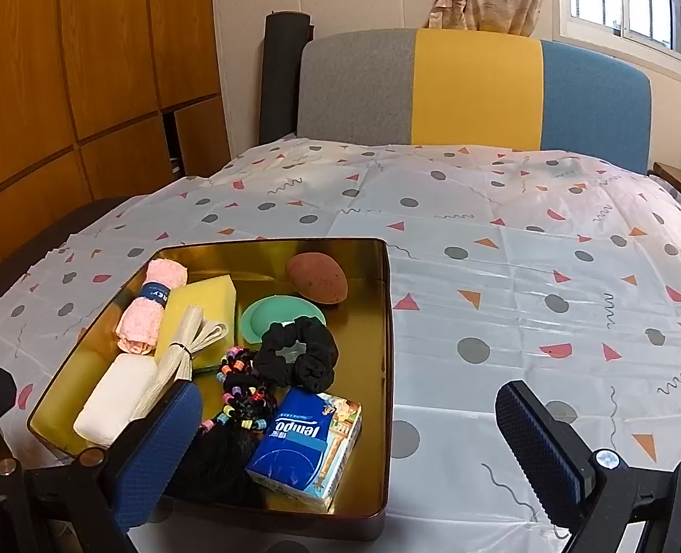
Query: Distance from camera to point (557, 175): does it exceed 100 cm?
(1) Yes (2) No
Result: 2
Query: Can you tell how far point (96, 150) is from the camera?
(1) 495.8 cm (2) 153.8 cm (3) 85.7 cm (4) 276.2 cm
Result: 3
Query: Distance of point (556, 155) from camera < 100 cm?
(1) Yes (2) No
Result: 1
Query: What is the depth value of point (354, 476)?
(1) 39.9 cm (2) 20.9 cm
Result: 2
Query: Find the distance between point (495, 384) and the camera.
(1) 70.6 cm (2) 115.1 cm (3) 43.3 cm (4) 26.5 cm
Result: 4
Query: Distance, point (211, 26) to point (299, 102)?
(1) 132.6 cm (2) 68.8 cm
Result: 2
